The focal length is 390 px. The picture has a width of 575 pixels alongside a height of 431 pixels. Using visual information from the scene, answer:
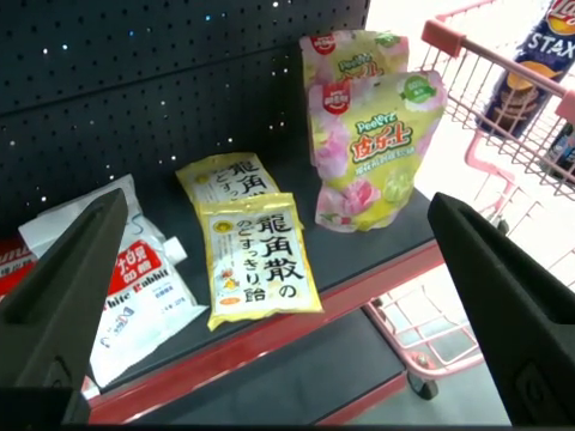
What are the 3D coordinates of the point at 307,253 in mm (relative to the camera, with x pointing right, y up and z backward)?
(25, -52, -528)

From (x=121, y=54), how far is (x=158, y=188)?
7.79 inches

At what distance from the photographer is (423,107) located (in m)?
0.485

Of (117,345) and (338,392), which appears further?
(338,392)

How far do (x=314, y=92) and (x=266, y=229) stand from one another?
18.1cm

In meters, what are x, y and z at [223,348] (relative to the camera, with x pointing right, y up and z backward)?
(-0.073, -0.152, -0.433)

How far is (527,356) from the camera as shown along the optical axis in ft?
0.285

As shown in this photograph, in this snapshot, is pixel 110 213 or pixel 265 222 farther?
pixel 265 222

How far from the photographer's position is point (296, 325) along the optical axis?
0.471m

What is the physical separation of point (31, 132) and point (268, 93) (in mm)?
340

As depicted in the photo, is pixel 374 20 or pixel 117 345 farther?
pixel 374 20

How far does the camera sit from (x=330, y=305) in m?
0.497

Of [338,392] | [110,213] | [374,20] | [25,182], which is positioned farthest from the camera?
[338,392]

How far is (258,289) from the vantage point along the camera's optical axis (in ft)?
1.489

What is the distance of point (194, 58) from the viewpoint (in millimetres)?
519

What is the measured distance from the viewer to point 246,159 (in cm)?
62.4

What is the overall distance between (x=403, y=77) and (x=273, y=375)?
24.13 inches

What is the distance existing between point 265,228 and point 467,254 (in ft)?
1.361

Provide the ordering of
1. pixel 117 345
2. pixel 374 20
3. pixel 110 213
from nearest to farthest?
1. pixel 110 213
2. pixel 117 345
3. pixel 374 20

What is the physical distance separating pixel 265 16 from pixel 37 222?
401 mm

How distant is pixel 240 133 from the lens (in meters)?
0.633

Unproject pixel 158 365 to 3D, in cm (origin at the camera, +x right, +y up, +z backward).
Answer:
(-13.9, -16.3, -40.7)

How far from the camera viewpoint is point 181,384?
418 mm
